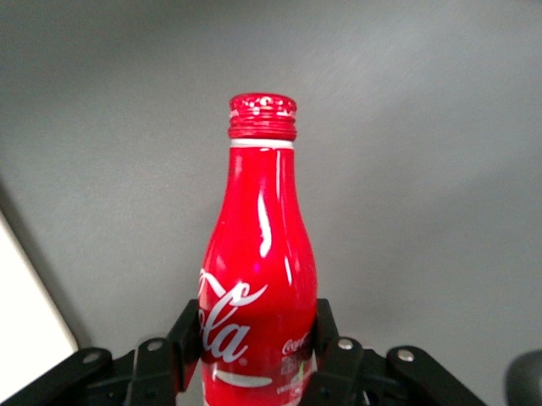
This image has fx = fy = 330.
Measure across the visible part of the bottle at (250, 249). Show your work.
True span ~ 4.0 cm
Endpoints: (207, 249), (311, 249)
Span in pixels = 311 - 207 = 104 px
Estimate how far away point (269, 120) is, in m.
0.117
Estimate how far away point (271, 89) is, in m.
0.280
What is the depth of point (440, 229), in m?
0.292
